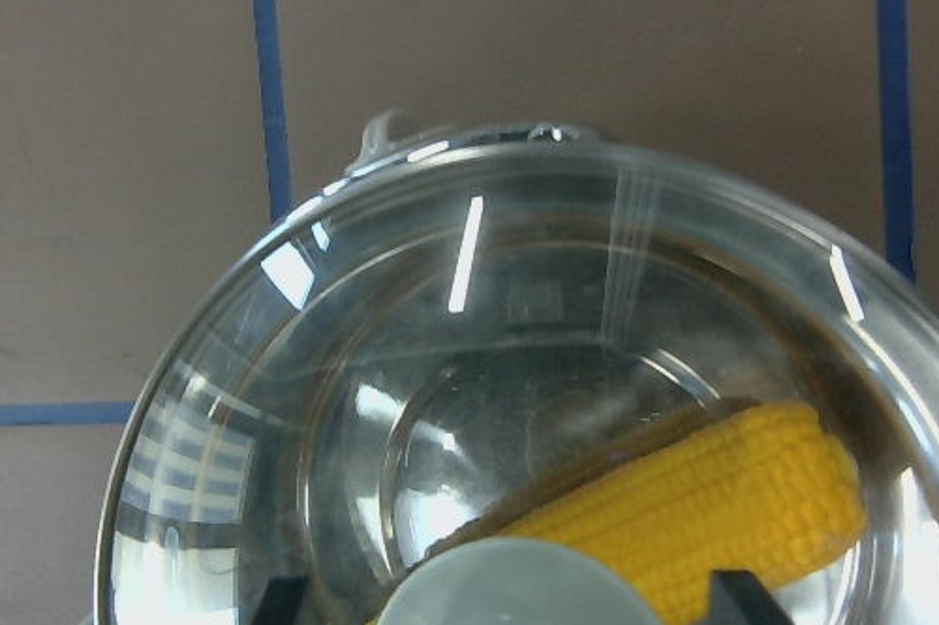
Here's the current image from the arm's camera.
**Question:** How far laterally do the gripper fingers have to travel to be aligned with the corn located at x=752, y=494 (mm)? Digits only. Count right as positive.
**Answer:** 73

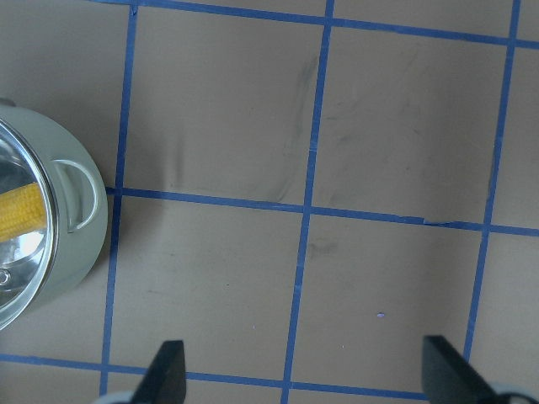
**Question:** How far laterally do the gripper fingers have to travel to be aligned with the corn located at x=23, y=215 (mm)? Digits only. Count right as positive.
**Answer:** -270

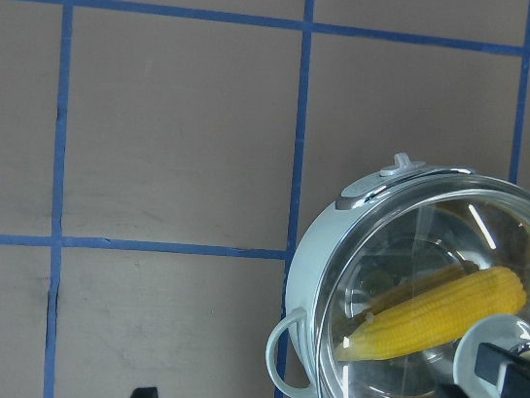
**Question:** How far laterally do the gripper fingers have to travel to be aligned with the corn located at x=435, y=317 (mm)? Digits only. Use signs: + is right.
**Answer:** 144

